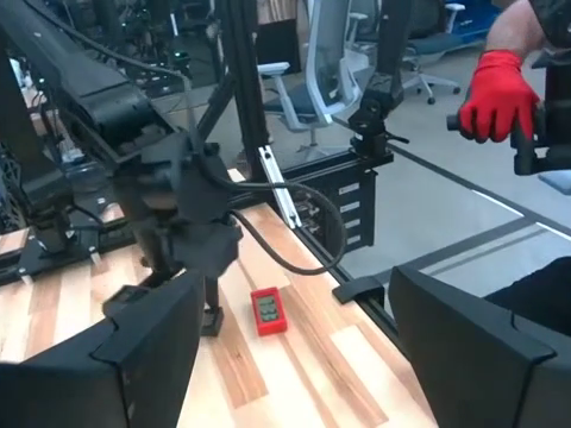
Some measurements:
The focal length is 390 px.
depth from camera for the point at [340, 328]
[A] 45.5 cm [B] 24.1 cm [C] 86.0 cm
A
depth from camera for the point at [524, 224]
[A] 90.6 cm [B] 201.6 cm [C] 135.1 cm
B
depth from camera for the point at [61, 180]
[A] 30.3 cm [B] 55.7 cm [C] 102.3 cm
B
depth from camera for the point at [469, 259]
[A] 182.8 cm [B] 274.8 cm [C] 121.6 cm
A
